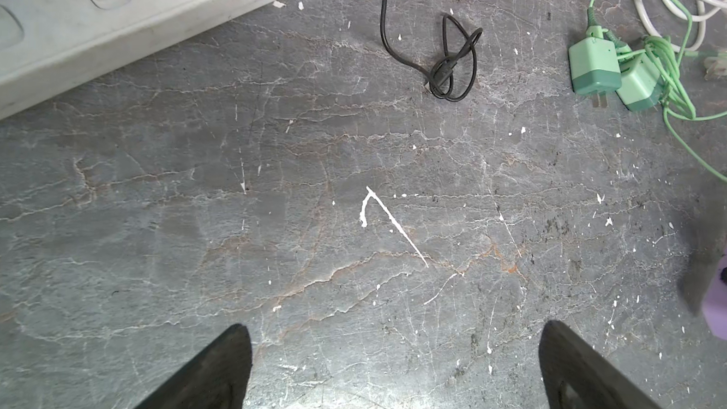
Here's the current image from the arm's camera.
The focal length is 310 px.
1. If the photo were cut vertically halfway between the green plug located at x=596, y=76 and the white power strip, would the white power strip be on the right or left piece? Format: JSON
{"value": "left"}
2. If both were the same real size, which would look smaller in the photo: the white power strip or the green plug? Format: JSON
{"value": "the green plug"}
3. For a person standing where the camera is and facing the same way, which hand, right or left, is farther from the white power strip? Format: JSON
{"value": "right"}
4. A gripper heading camera-right to come level with the green plug halts here. Which error is this, overshot or stopped short? Format: JSON
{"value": "stopped short"}
